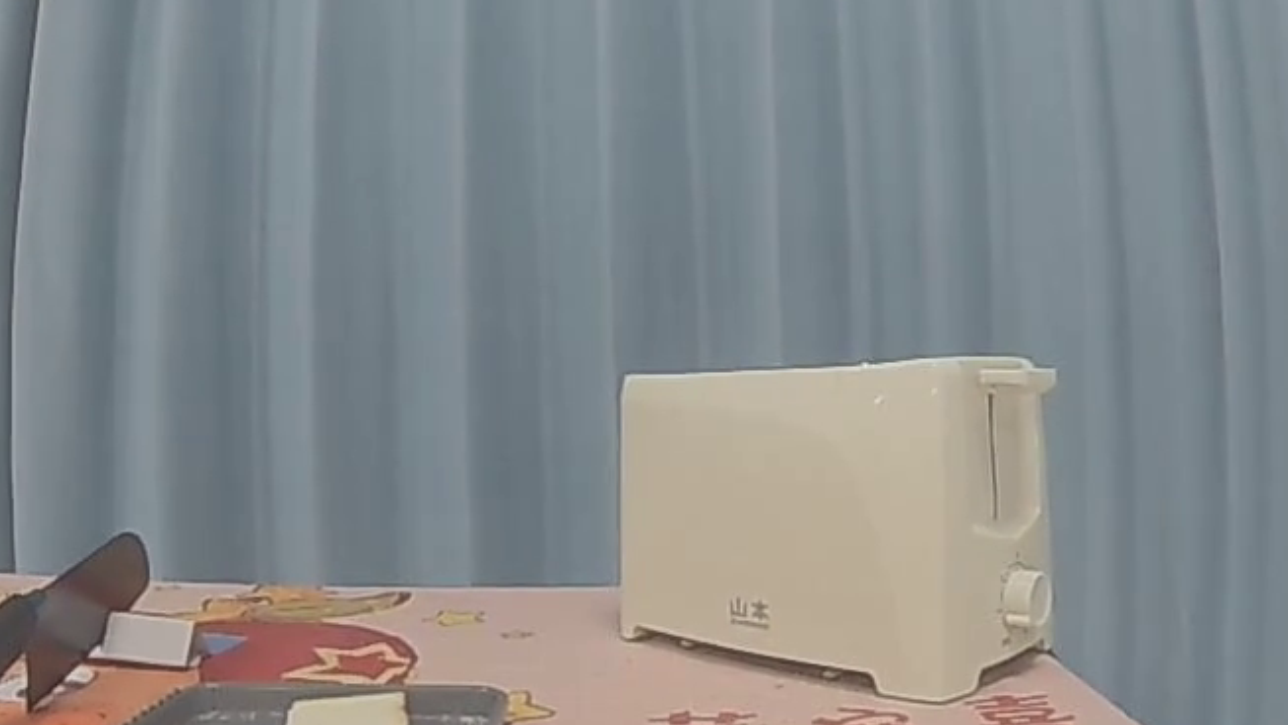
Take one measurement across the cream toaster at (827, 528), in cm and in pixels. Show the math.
Actual size ≈ 23.8 cm
Endpoints: (621, 528), (1048, 528)
Size in pixels = 1048 − 621 = 427 px
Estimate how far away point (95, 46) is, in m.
1.324
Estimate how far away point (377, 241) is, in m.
1.296
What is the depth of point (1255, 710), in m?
1.210
